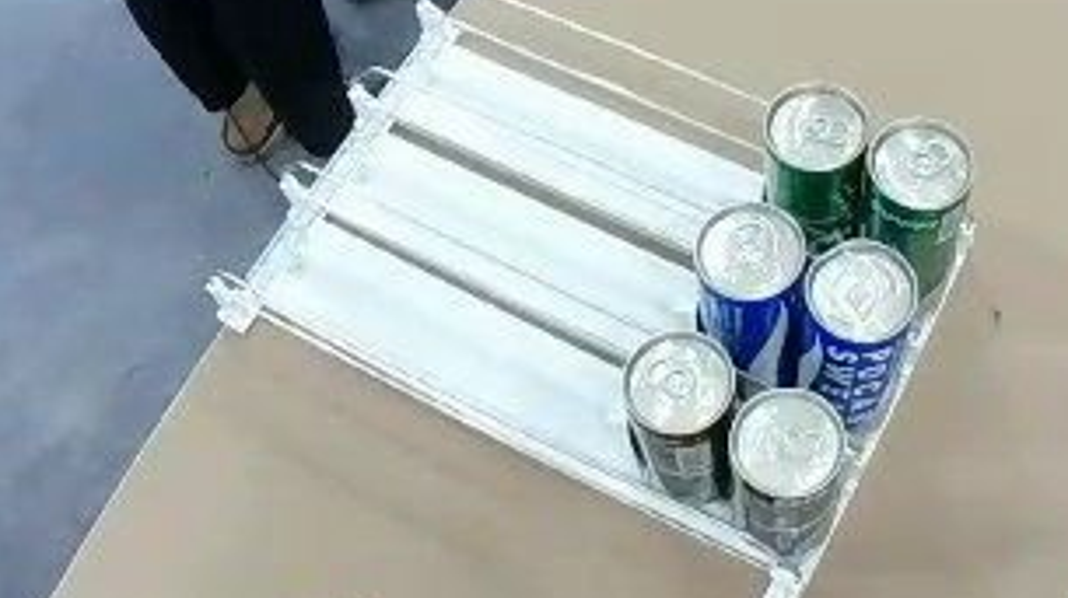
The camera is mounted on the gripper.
* **the blue-and-white can near (747, 243) to the green can near (919, 159) straight line (inches):** 4
* **width of the blue-and-white can near (747, 243) (inches):** 2
* **required jaw opening for the green can near (919, 159) (inches):** 2
* **camera range to the green can near (919, 159) (inches):** 24
